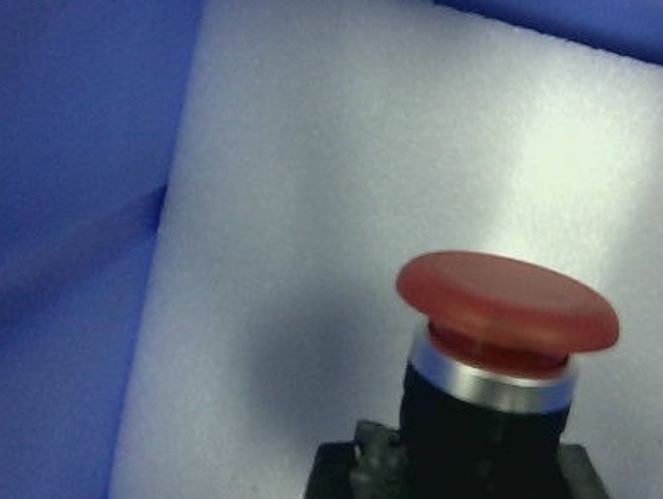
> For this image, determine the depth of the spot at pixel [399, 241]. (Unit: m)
Roughly 0.177 meters.
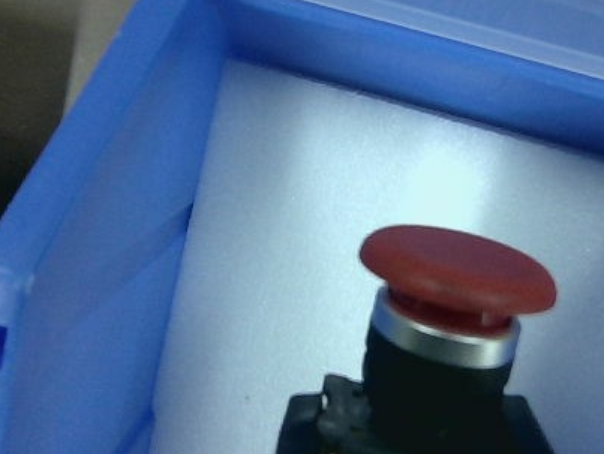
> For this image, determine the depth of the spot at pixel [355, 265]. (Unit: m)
Roughly 0.249 meters.
